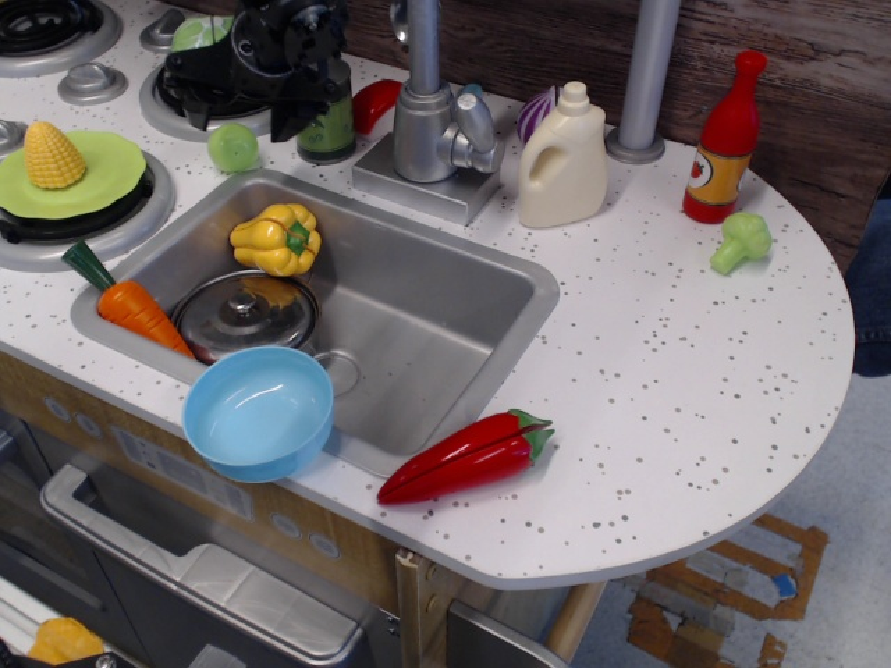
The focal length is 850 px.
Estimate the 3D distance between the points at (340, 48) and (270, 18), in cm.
7.4
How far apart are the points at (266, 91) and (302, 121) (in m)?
0.04
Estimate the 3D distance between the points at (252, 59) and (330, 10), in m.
0.07
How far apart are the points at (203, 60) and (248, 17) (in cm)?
6.3
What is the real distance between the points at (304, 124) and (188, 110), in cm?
7.1
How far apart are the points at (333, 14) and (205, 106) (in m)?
0.14
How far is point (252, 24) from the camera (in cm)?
44.8
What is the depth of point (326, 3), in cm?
39.9
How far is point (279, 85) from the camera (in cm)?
49.6
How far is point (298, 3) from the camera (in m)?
0.39
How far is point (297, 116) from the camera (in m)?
0.53
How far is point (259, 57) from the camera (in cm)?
46.0
